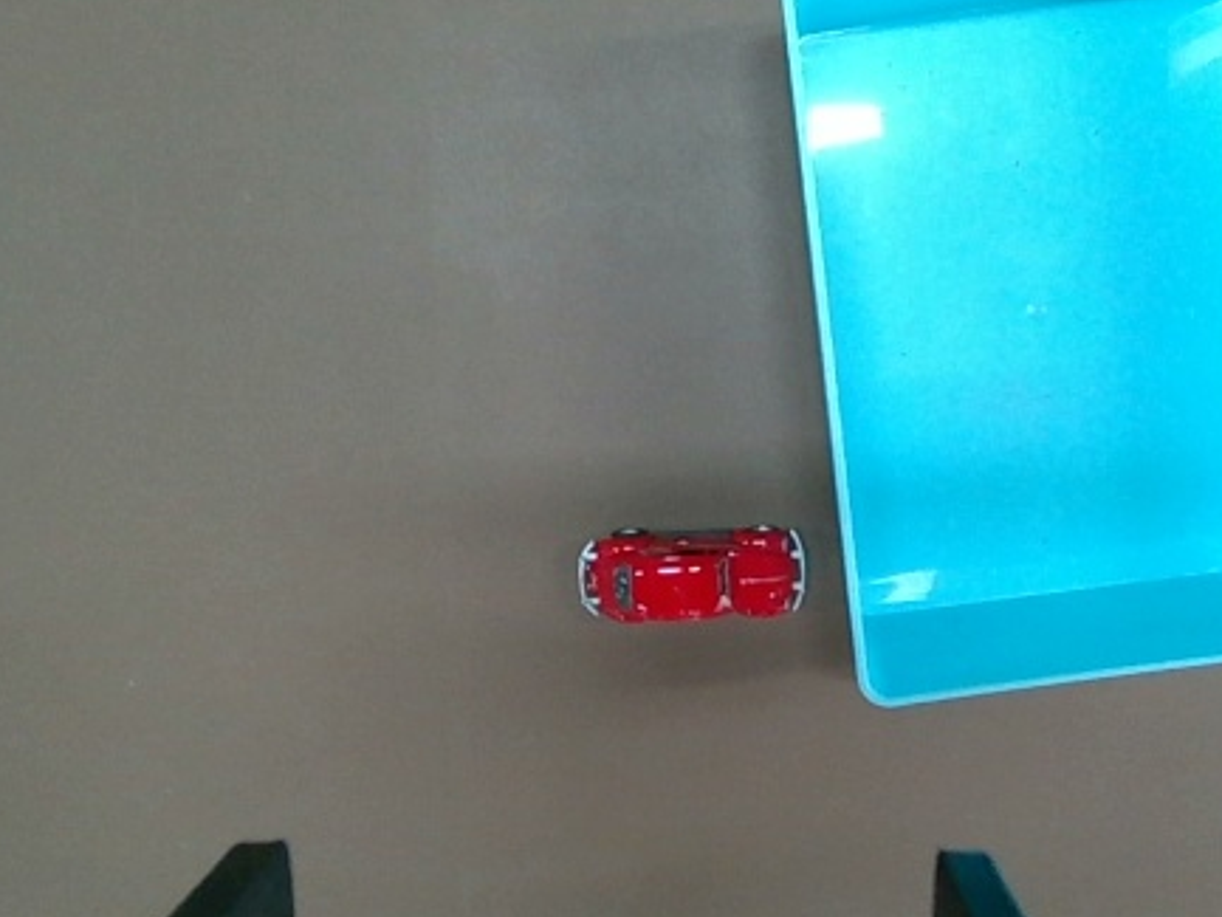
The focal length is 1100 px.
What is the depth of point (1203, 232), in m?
0.544
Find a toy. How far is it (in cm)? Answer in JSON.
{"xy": [709, 574], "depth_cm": 53.8}
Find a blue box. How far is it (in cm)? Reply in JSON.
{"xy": [1093, 139], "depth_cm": 53.7}
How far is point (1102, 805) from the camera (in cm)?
59.6
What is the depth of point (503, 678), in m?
0.586
